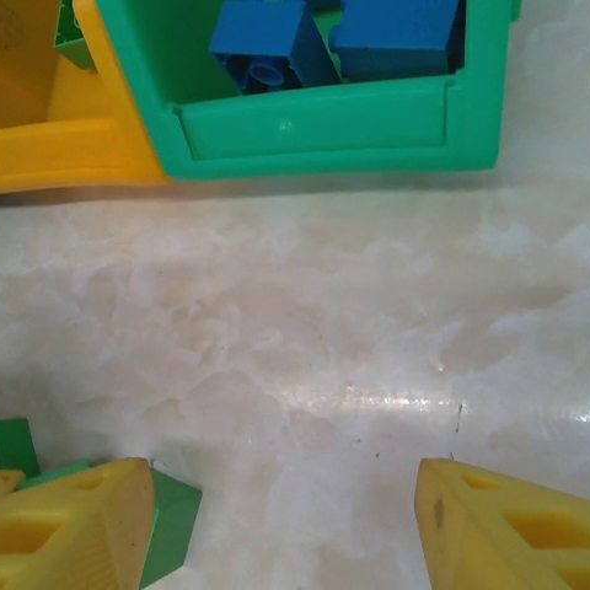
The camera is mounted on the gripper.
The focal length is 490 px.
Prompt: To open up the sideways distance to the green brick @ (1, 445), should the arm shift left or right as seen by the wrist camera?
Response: Right.

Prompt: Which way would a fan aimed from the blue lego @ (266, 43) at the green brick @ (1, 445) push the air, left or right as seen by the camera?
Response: Left.

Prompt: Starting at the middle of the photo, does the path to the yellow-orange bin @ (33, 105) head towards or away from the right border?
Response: Away from.

